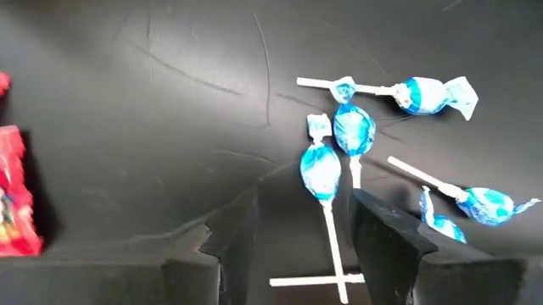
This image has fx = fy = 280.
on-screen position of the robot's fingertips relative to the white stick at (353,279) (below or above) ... above
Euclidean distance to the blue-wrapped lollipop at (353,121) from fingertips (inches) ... 2.0
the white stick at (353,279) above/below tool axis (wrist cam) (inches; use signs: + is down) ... +2.2
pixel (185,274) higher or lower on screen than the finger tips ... lower
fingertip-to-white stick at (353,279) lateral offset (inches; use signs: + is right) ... +1.2
